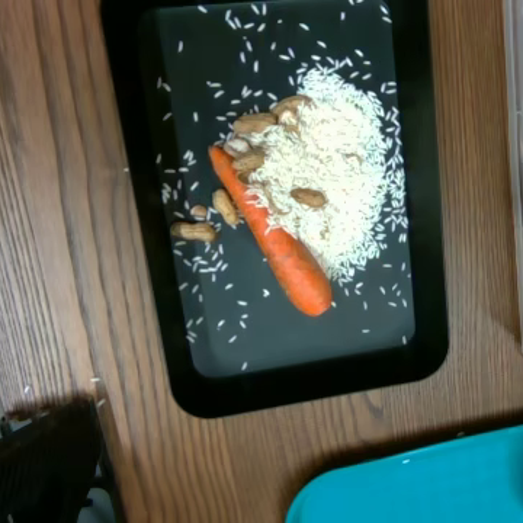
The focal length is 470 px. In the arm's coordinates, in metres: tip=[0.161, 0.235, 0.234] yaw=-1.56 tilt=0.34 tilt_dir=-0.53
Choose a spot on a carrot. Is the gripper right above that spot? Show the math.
Carrot: at (301, 278)
Spot straight below the gripper: (260, 256)
Gap right in the image ≈ 0.026 m
Gap up in the image ≈ -0.012 m
Image right, in the arm's axes = (cos(yaw), sin(yaw)) = (cos(-1.56), sin(-1.56)) = (0.011, -1.000)
Image up, in the arm's axes = (-sin(yaw), cos(yaw)) = (1.000, 0.011)
Move = gap right × image right + gap up × image up = 0.026 × (0.011, -1.000) + (-0.012) × (1.000, 0.011) = (-0.012, -0.026) m
Goal = tip + move = (0.161, 0.235) + (-0.012, -0.026) = (0.149, 0.209) m
Length of the move = √((-0.012)² + (-0.026)²) = 0.029 m
Lined up (within 0.02 m)? 0.029 ≥ 0.02, so no
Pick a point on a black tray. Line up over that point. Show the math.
Black tray: at (372, 346)
Spot straight below the gripper: (260, 256)
Gap right in the image ≈ 0.083 m
Gap up in the image ≈ -0.070 m
Image right, in the arm's axes = (cos(yaw), sin(yaw)) = (cos(-1.56), sin(-1.56)) = (0.011, -1.000)
Image up, in the arm's axes = (-sin(yaw), cos(yaw)) = (1.000, 0.011)
Move = gap right × image right + gap up × image up = 0.083 × (0.011, -1.000) + (-0.070) × (1.000, 0.011) = (-0.069, -0.084) m
Goal = tip + move = (0.161, 0.235) + (-0.069, -0.084) = (0.092, 0.151) m
Length of the move = √((-0.069)² + (-0.084)²) = 0.109 m
Lined up already (within 0.02 m)? 0.109 ≥ 0.02, so no
